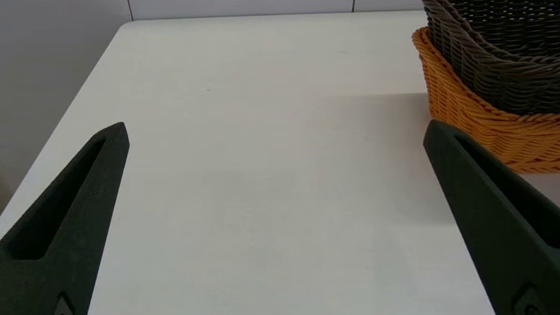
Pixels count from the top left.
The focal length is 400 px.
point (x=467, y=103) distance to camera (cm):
36.2
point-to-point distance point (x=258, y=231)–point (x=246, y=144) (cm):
11.9
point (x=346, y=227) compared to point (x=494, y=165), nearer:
point (x=494, y=165)
